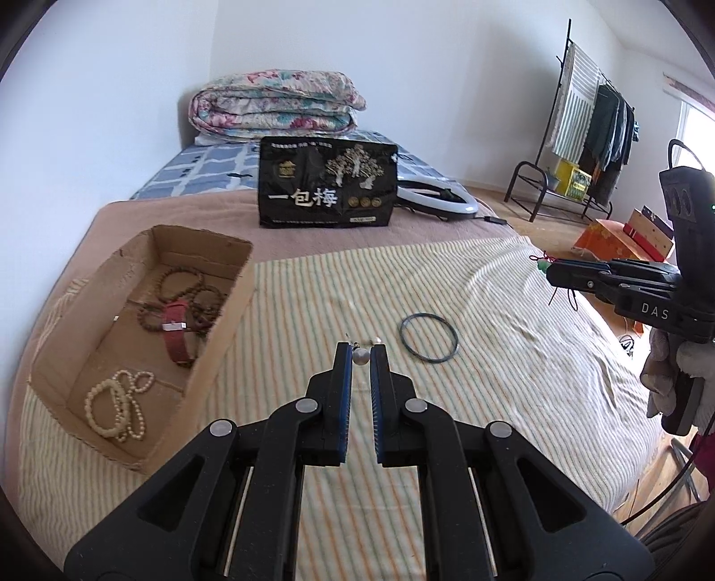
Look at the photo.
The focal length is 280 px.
additional distance point column 366, row 79 beyond point column 330, row 134 ... 233 mm
3D dist point column 366, row 79 to point column 547, row 141 ... 1348 mm
point column 558, row 432 depth ... 214 mm
point column 304, row 206 to point column 330, row 134 straight line ... 835 mm
point column 261, row 73 z distance from camera ... 825 mm
camera-to-point column 485, row 132 distance ... 1719 mm
